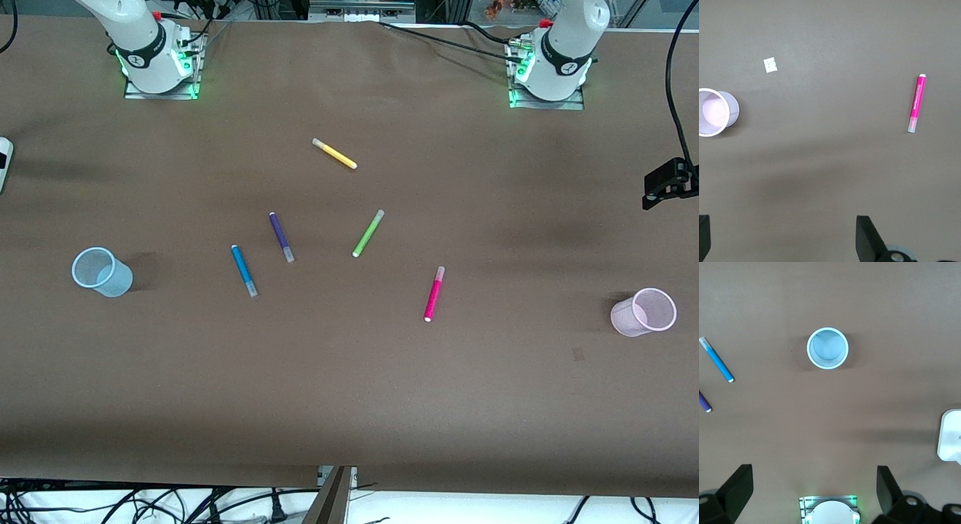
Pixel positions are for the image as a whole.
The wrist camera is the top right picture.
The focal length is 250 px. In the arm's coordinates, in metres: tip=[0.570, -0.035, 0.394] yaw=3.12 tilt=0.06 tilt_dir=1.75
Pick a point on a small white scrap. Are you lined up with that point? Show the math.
Small white scrap: pixel (770, 65)
Spot straight below the gripper: (792, 129)
Error right in the image ≈ -0.044 m
Error up in the image ≈ 0.140 m
Image right, in the arm's axes = (cos(yaw), sin(yaw)) = (cos(3.12), sin(3.12)) = (-1.000, 0.022)
Image up, in the arm's axes = (-sin(yaw), cos(yaw)) = (-0.022, -1.000)
Move = error right · image right + error up · image up = -0.044 · (-1.000, 0.022) + 0.140 · (-0.022, -1.000) = (0.041, -0.141) m
Goal = tip + move = (0.570, -0.035) + (0.041, -0.141) = (0.611, -0.176) m
Length of the move = √(0.041² + (-0.141)²) = 0.147 m
Lined up (within 0.02 m)? 0.147 ≥ 0.02, so no
